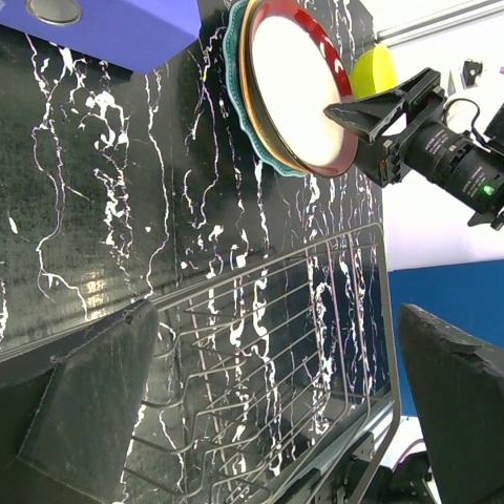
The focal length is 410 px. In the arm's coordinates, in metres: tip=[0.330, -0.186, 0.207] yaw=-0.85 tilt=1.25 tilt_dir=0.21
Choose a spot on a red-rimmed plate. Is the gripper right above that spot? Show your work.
Red-rimmed plate: pixel (299, 74)
Spot straight below the gripper: (26, 301)
Offset right in the image ≈ 0.256 m
Offset up in the image ≈ 0.264 m
Image right, in the arm's axes = (cos(yaw), sin(yaw)) = (cos(-0.85), sin(-0.85)) = (0.660, -0.751)
Image up, in the arm's axes = (-sin(yaw), cos(yaw)) = (0.751, 0.660)
Move = offset right × image right + offset up × image up = 0.256 × (0.660, -0.751) + 0.264 × (0.751, 0.660) = (0.367, -0.018) m
Goal = tip + move = (0.330, -0.186) + (0.367, -0.018) = (0.697, -0.204) m
Length of the move = √(0.367² + (-0.018)²) = 0.367 m
Lined up (within 0.02 m)? 0.367 ≥ 0.02, so no
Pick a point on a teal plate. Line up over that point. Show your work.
Teal plate: pixel (230, 46)
Spot straight below the gripper: (26, 301)
Offset right in the image ≈ 0.149 m
Offset up in the image ≈ 0.243 m
Image right, in the arm's axes = (cos(yaw), sin(yaw)) = (cos(-0.85), sin(-0.85)) = (0.660, -0.751)
Image up, in the arm's axes = (-sin(yaw), cos(yaw)) = (0.751, 0.660)
Move = offset right × image right + offset up × image up = 0.149 × (0.660, -0.751) + 0.243 × (0.751, 0.660) = (0.281, 0.048) m
Goal = tip + move = (0.330, -0.186) + (0.281, 0.048) = (0.611, -0.138) m
Length of the move = √(0.281² + 0.048²) = 0.285 m
Lined up to begin with (within 0.02 m)? 0.285 ≥ 0.02, so no
